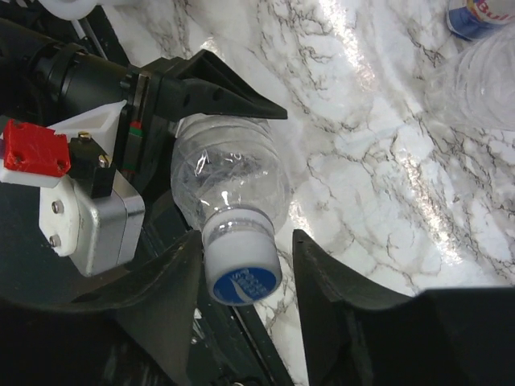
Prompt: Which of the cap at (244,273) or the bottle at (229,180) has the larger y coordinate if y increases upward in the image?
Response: the bottle

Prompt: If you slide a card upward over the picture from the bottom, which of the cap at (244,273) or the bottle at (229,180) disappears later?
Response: the bottle

